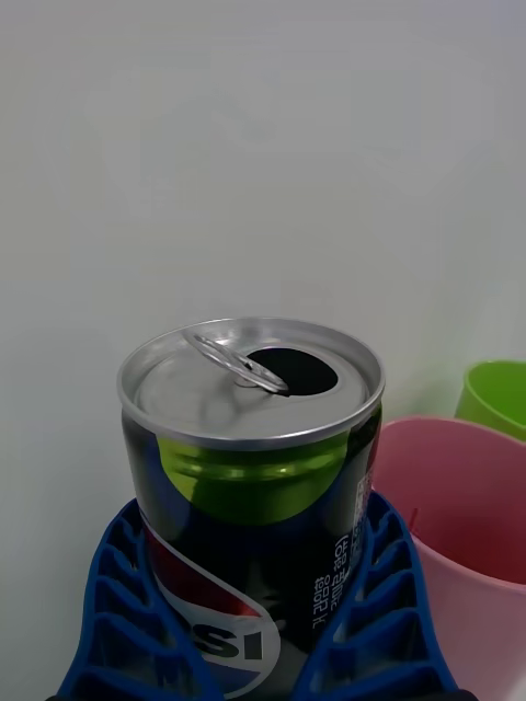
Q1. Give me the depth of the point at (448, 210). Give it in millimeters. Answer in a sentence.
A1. Seen from the camera, the point at (448, 210) lies at a depth of 357 millimetres.

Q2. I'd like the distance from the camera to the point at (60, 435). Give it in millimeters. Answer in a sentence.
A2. The z-distance from the camera to the point at (60, 435) is 219 millimetres.

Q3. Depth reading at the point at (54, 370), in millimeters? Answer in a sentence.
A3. Along the camera's viewing axis, the point at (54, 370) is 205 millimetres out.

